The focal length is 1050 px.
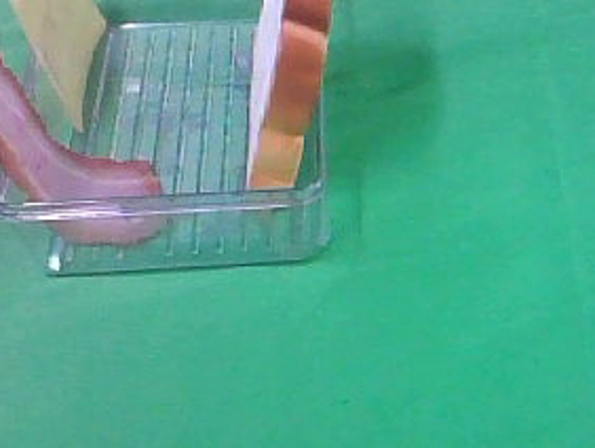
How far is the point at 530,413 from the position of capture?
1.307ft

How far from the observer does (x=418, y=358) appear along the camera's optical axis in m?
0.421

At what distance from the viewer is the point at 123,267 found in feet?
1.534

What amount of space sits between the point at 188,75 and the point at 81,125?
6.1cm

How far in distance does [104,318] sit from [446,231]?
5.96 inches

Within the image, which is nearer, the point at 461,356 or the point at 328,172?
the point at 461,356

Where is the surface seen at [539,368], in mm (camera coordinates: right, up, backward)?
(96, -58, -412)

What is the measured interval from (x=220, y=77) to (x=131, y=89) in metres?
0.045

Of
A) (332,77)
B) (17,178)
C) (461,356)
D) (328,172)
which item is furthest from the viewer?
(332,77)

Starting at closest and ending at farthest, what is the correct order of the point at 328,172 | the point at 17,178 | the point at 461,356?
1. the point at 461,356
2. the point at 17,178
3. the point at 328,172

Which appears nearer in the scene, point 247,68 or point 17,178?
point 17,178

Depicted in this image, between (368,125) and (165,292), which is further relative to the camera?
(368,125)

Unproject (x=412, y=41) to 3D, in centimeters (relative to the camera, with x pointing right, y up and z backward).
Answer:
(6.1, 9.6, -55.7)

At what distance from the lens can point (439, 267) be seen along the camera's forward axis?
45.2cm

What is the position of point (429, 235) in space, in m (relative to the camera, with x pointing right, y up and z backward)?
(0.058, -0.005, -0.466)

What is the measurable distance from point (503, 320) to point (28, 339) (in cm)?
19.6

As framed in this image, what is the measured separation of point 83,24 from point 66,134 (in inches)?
2.65

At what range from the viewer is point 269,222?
0.456 m

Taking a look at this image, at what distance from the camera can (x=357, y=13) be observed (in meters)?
0.577

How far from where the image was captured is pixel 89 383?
430 millimetres

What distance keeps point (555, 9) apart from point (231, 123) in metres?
0.187

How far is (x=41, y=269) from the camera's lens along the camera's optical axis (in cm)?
47.4

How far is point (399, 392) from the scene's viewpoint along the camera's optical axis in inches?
16.20
